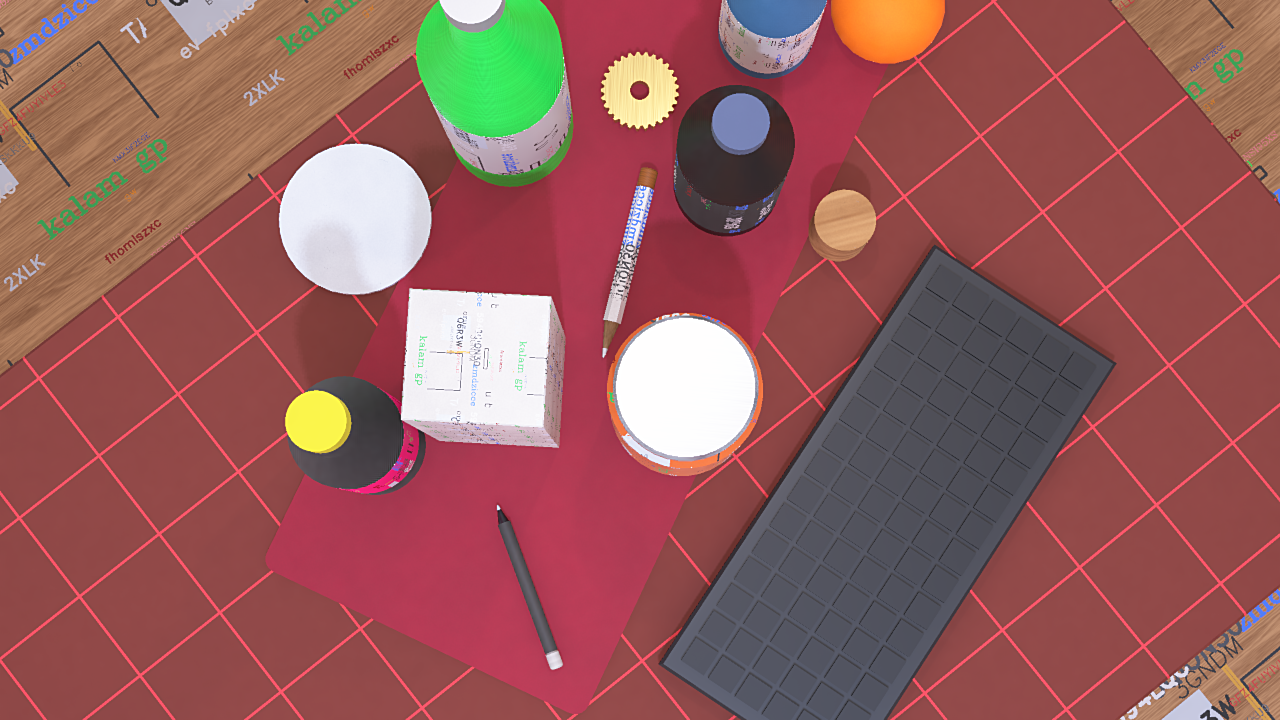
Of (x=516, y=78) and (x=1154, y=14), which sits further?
(x=1154, y=14)

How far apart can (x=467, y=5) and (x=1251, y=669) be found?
138.8cm

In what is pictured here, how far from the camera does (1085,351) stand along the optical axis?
4.040ft

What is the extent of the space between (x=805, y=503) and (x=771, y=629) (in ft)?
0.252

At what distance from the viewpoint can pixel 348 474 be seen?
3.550ft

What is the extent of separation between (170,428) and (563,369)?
0.787 ft

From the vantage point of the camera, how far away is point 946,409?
4.019 ft

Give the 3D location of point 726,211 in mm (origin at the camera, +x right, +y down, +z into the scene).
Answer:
(49, -84, 1159)

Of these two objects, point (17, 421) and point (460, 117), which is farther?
point (17, 421)

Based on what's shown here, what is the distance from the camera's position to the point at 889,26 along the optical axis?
1203 millimetres

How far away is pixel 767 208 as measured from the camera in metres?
1.197

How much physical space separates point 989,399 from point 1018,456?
0.124 ft

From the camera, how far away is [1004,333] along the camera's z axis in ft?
4.043

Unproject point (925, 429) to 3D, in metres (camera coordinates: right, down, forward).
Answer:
(0.170, 0.041, 1.224)

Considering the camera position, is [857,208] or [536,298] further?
[857,208]

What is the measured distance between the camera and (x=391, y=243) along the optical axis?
1245 mm

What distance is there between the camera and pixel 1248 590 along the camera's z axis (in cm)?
123.2
